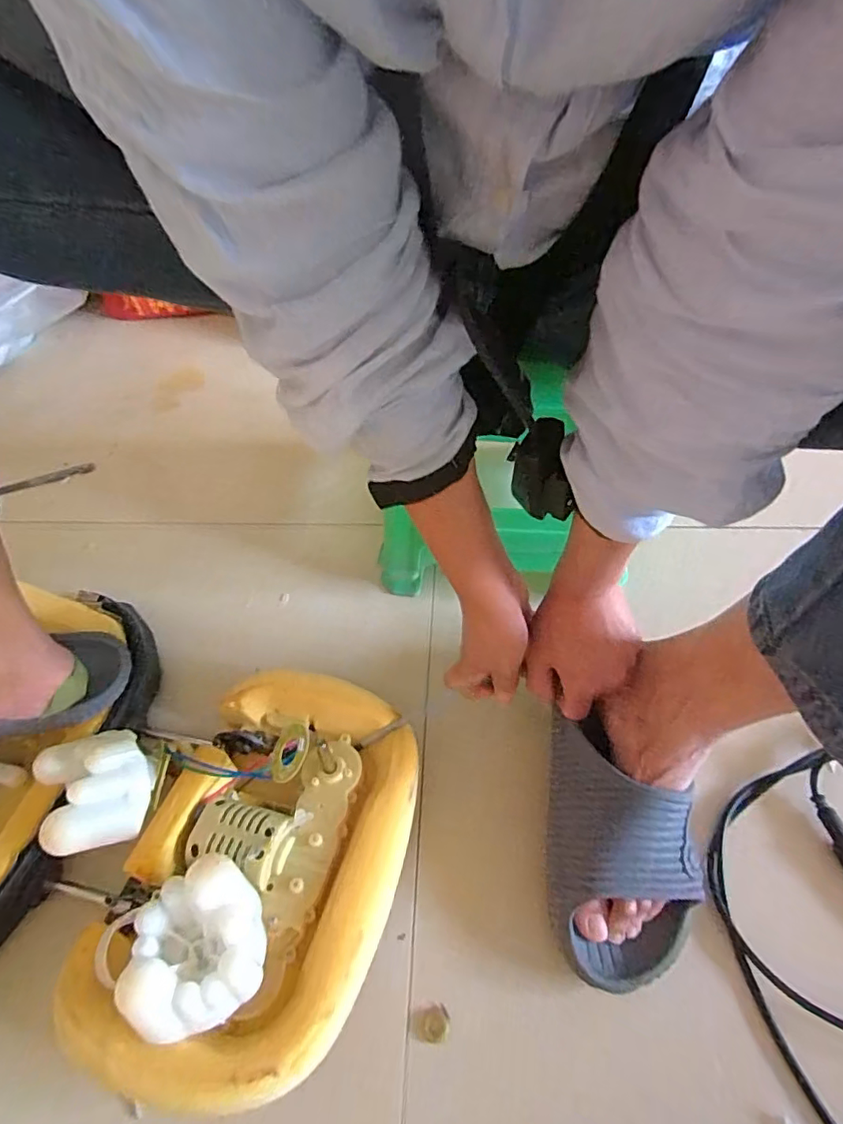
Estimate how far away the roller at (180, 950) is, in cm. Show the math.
Edge pixels: (196, 860), (196, 1036)
True size ≈ 11.2 cm
Size in the image = 1036 − 860 = 176 px
Focal length ≈ 560 px
Distance from the camera = focal length × true size / size in the image = 560 × 11.2 / 176 = 35.6 cm
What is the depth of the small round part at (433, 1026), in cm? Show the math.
Edge pixels: (431, 1004), (431, 1044)
True size ≈ 2.9 cm
Size in the image = 1044 − 1004 = 40 px
Distance from the camera = focal length × true size / size in the image = 560 × 2.9 / 40 = 40.6 cm
